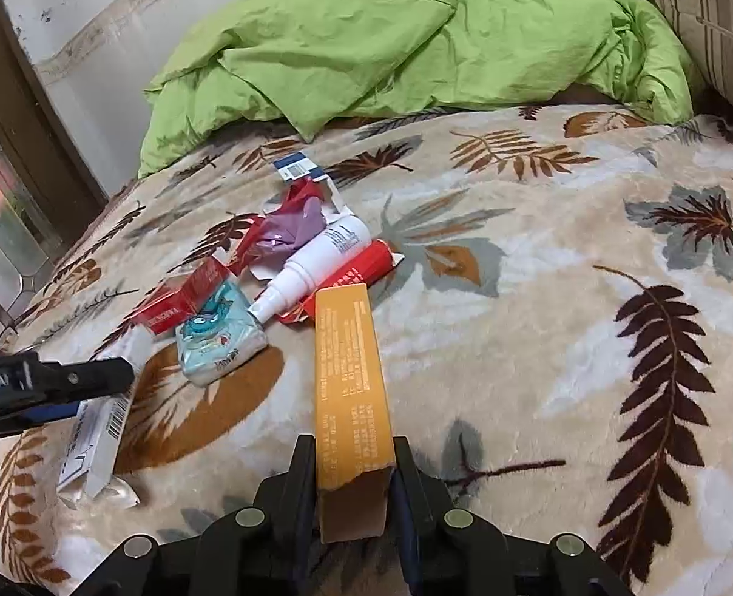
Query: Depth reading at the surface at x=522, y=495?
Result: About 12.1 cm.
Query: Depth estimate for the surface at x=462, y=300, please.
Result: About 21.4 cm.
Query: Does the surface at x=251, y=516 fall at a range of less than 3 cm from the camera?
Result: No.
Query: What's the camera's distance to the surface at x=102, y=182?
Result: About 96.7 cm.
Query: Estimate the real-world distance between the surface at x=251, y=516 and the surface at x=102, y=182.
Result: About 130.8 cm.
